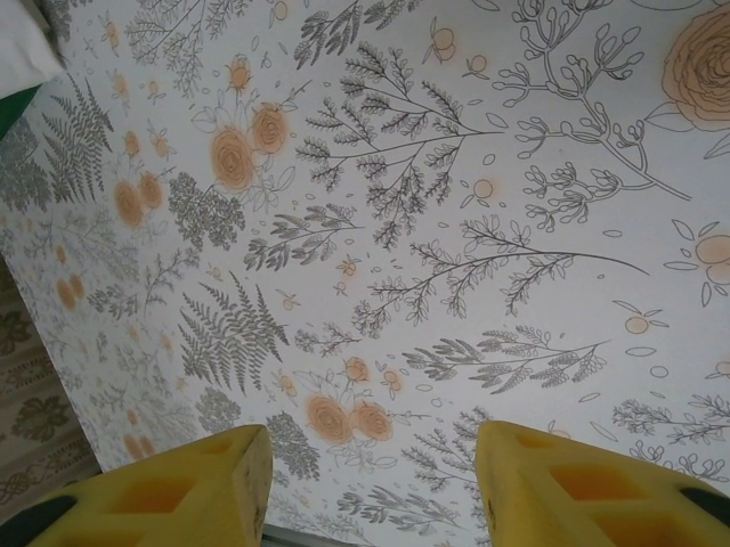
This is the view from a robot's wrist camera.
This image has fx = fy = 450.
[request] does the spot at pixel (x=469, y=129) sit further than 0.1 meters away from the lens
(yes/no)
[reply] Yes.
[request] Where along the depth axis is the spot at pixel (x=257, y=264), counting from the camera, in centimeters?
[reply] 31 centimeters.
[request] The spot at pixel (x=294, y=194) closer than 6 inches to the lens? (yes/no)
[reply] No.
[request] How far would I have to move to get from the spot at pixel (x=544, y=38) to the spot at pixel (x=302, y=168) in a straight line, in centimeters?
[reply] 14 centimeters.
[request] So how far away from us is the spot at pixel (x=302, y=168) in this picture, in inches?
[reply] 10 inches.
